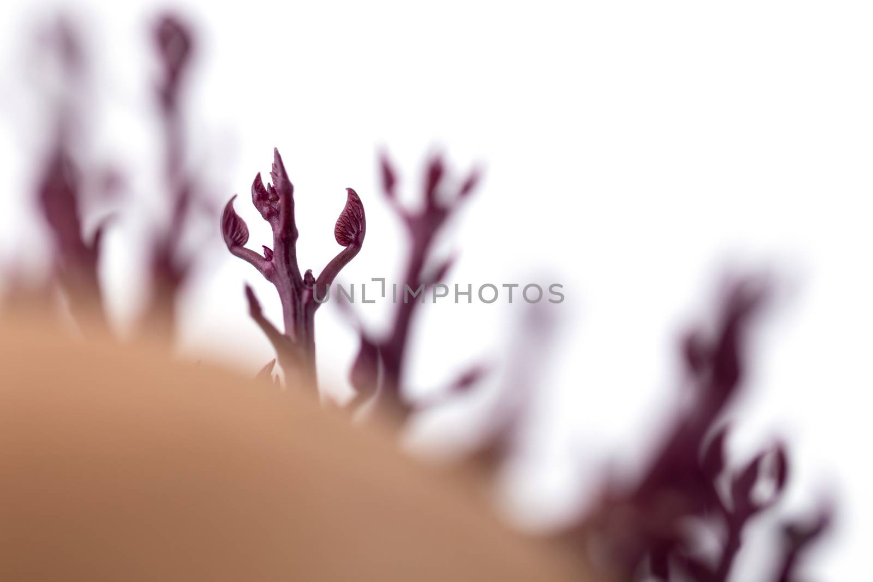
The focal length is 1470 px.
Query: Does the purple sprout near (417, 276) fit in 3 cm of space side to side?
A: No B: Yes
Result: B
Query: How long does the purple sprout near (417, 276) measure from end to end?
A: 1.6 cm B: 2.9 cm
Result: B
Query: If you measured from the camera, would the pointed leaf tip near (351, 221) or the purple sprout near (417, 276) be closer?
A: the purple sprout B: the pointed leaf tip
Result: B
